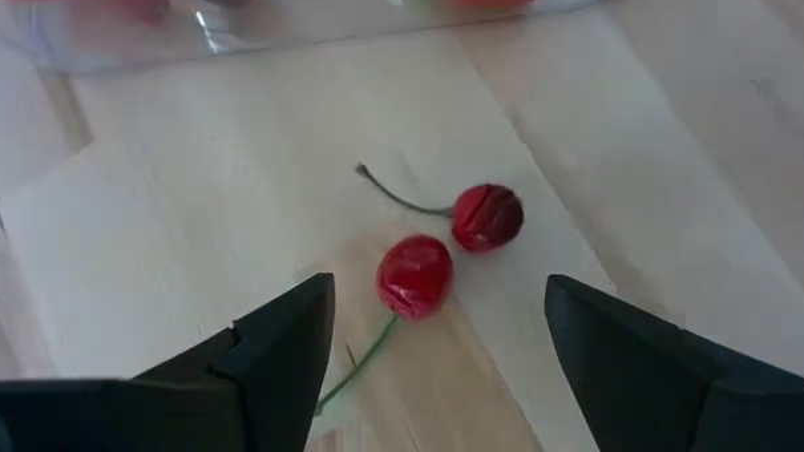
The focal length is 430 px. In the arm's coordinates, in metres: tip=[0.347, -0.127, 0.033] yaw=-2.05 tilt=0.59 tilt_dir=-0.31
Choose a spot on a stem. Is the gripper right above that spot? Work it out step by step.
Stem: pixel (376, 346)
Where the gripper would land: (443, 294)
Gap right in the image ≈ -0.022 m
Gap up in the image ≈ -0.015 m
Image right, in the arm's axes = (cos(yaw), sin(yaw)) = (cos(-2.05), sin(-2.05)) = (-0.461, -0.887)
Image up, in the arm's axes = (-sin(yaw), cos(yaw)) = (0.887, -0.461)
Move = gap right × image right + gap up × image up = -0.022 × (-0.461, -0.887) + (-0.015) × (0.887, -0.461) = (-0.003, 0.026) m
Goal = tip + move = (0.347, -0.127) + (-0.003, 0.026) = (0.344, -0.101) m
Distance to move = √((-0.003)² + 0.026²) = 0.026 m
Lined up (within 0.02 m)? 0.026 ≥ 0.02, so no
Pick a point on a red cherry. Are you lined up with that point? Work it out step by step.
Red cherry: pixel (415, 270)
Where the gripper would land: (443, 294)
Gap right in the image ≈ -0.007 m
Gap up in the image ≈ 0.007 m
Image right, in the arm's axes = (cos(yaw), sin(yaw)) = (cos(-2.05), sin(-2.05)) = (-0.461, -0.887)
Image up, in the arm's axes = (-sin(yaw), cos(yaw)) = (0.887, -0.461)
Move = gap right × image right + gap up × image up = -0.007 × (-0.461, -0.887) + 0.007 × (0.887, -0.461) = (0.009, 0.003) m
Goal = tip + move = (0.347, -0.127) + (0.009, 0.003) = (0.356, -0.124) m
Distance to move = √(0.009² + 0.003²) = 0.009 m
Lined up (within 0.02 m)? 0.009 < 0.02, so yes
